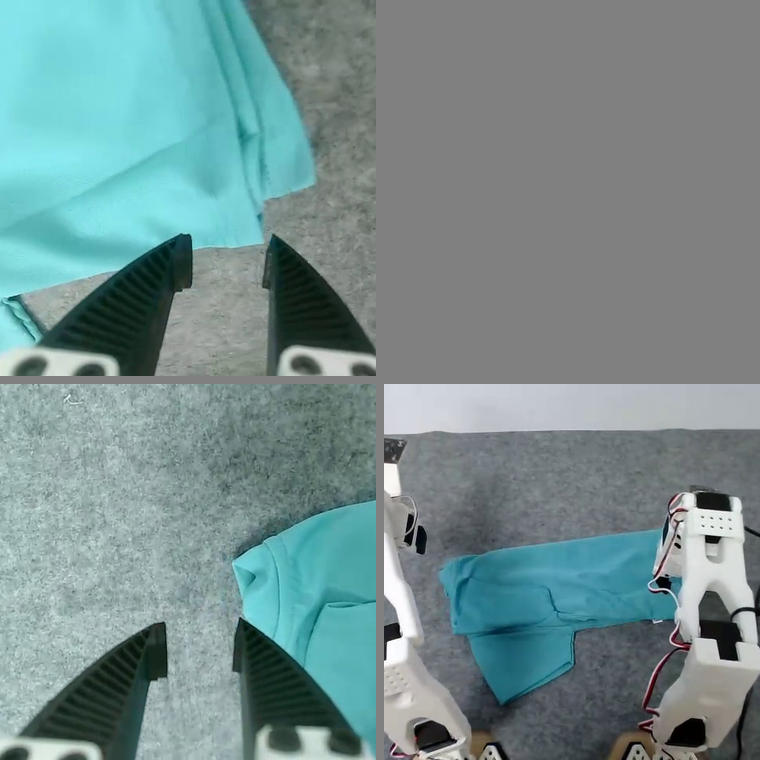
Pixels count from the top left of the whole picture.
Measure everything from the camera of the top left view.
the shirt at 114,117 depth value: 14.8 centimeters.
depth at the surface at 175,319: 21.4 centimeters.
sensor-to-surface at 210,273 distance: 19.2 centimeters.
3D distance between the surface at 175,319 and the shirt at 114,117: 12.9 centimeters.
